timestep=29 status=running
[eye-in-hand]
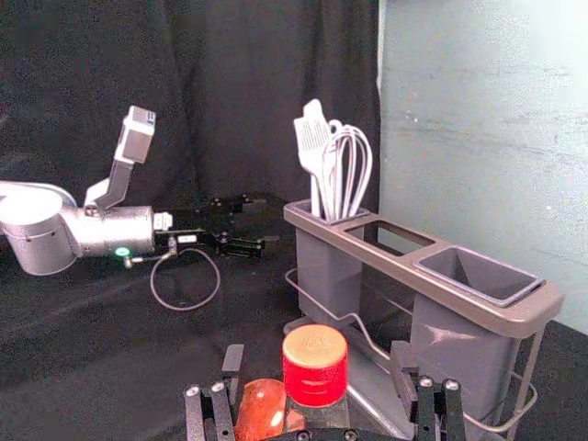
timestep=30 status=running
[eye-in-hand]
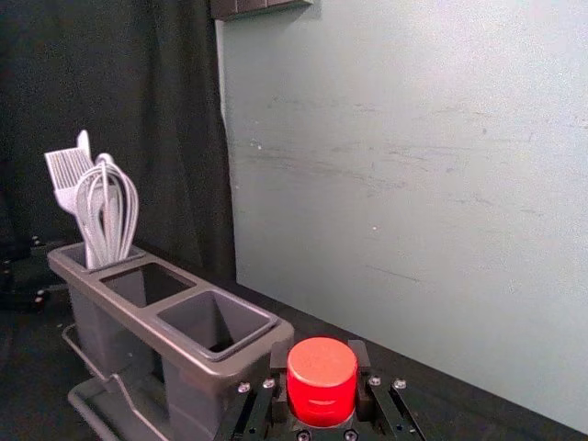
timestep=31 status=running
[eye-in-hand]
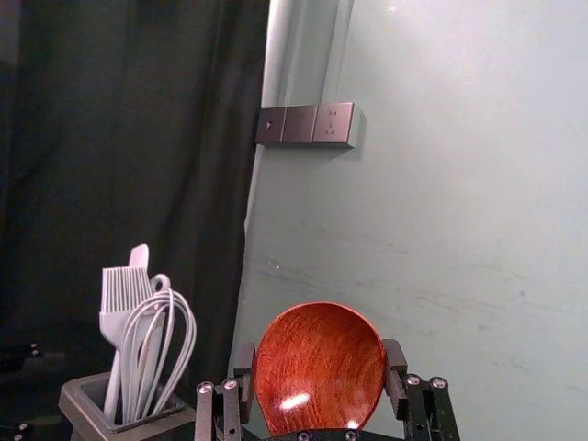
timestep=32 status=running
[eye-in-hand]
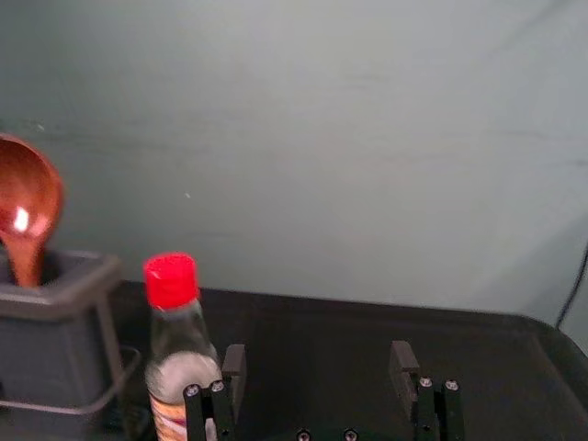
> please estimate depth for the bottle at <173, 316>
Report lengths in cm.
approximately 22.4 cm
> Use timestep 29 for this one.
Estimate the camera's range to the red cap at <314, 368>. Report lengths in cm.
approximately 14.8 cm
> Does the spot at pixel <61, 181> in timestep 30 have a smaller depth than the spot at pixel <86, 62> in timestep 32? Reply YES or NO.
YES
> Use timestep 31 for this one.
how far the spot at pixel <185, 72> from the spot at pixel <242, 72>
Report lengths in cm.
approximately 14.1 cm
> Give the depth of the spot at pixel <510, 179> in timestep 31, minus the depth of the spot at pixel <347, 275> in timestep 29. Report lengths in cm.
24.1 cm
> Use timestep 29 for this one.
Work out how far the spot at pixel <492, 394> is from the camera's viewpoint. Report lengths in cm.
approximately 23.1 cm
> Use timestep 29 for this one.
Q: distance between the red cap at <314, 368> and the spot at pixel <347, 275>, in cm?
approximately 21.1 cm
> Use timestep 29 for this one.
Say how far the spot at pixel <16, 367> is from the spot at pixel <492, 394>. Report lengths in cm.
approximately 46.1 cm
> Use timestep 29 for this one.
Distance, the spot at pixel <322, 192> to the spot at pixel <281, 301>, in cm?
approximately 20.5 cm
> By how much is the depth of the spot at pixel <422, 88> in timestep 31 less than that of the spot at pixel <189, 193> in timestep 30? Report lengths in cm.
26.8 cm
